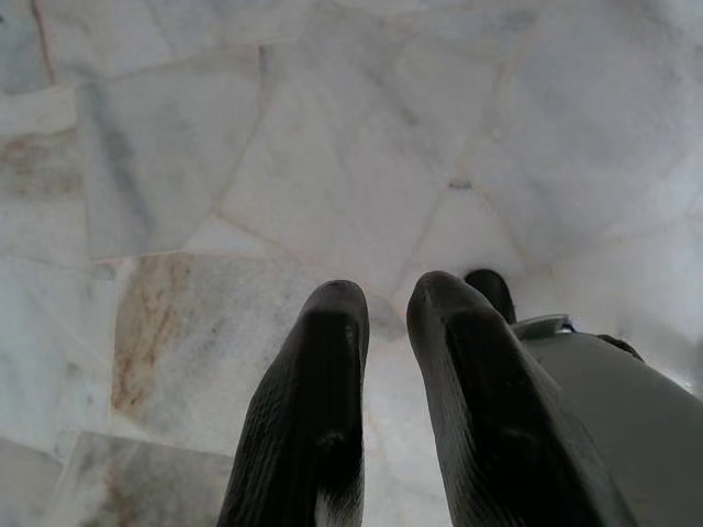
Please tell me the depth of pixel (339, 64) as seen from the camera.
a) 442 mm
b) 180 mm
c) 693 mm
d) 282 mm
c

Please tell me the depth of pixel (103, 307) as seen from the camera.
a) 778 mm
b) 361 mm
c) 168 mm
a

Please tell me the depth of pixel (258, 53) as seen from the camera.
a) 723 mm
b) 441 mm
a

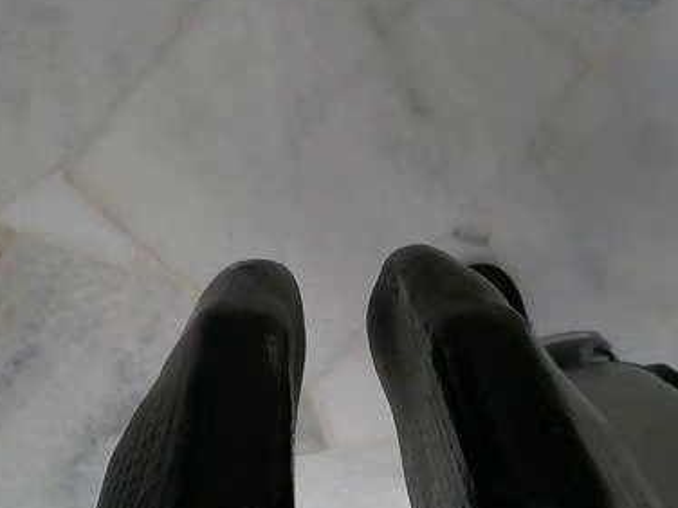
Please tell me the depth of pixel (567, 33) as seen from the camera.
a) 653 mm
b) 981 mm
a

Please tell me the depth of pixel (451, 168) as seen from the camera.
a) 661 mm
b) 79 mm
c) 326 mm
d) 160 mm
a

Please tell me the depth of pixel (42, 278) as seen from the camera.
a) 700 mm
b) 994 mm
a

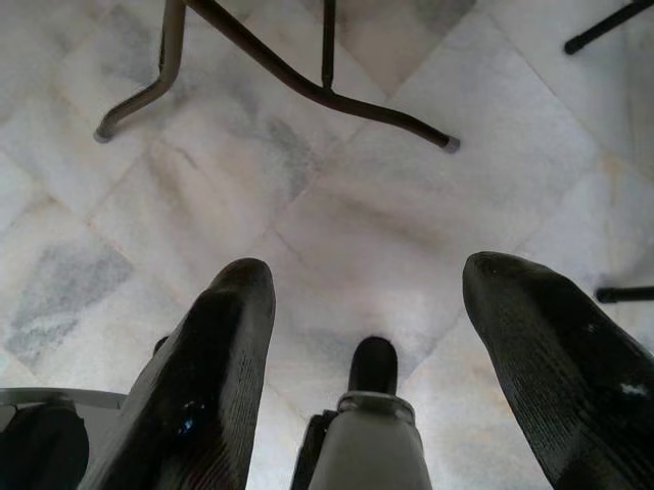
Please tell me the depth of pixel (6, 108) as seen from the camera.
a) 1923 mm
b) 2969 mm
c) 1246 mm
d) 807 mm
d

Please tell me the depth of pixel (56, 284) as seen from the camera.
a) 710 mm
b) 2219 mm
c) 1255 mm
a

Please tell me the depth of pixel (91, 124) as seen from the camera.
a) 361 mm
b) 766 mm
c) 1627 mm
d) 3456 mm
b

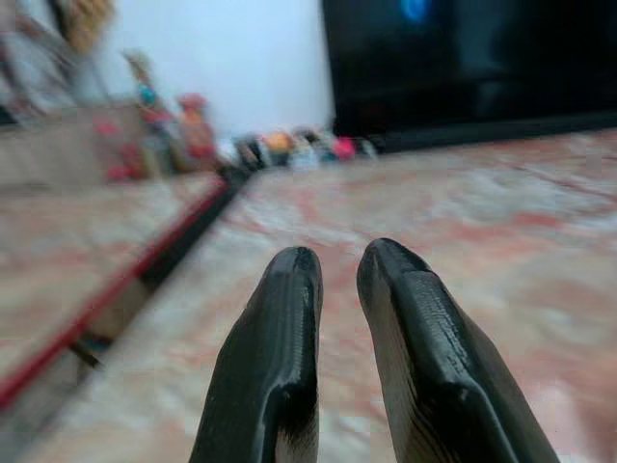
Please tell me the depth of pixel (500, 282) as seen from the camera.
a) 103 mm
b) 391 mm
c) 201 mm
b

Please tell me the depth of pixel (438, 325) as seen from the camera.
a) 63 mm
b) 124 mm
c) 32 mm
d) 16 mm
a

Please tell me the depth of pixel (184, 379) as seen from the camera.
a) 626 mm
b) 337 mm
b

